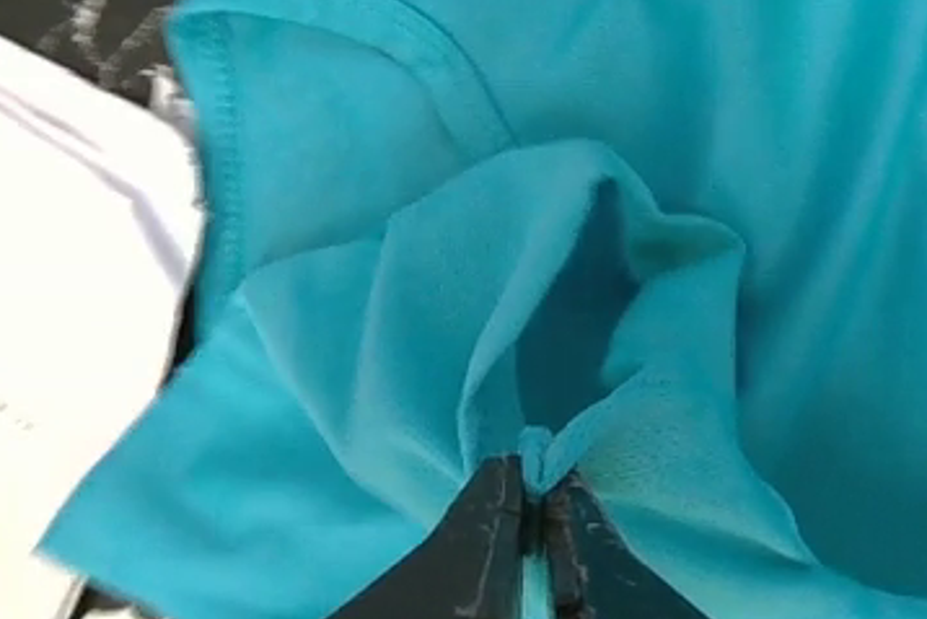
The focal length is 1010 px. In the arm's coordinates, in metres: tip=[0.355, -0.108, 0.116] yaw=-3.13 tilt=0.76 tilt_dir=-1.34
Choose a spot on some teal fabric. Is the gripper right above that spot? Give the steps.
Teal fabric: at (573, 332)
Going straight down, the gripper lands at: (573, 455)
Error right in the image ≈ -0.009 m
Error up in the image ≈ 0.017 m
Image right, in the arm's axes = (cos(yaw), sin(yaw)) = (cos(-3.13), sin(-3.13)) = (-1.000, -0.012)
Image up, in the arm's axes = (-sin(yaw), cos(yaw)) = (0.012, -1.000)
Move = error right · image right + error up · image up = -0.009 · (-1.000, -0.012) + 0.017 · (0.012, -1.000) = (0.009, -0.017) m
New position = tip + move = (0.355, -0.108) + (0.009, -0.017) = (0.364, -0.125) m
Distance to move = √(0.009² + (-0.017)²) = 0.019 m
Lined up (within 0.02 m)? 0.019 < 0.02, so yes
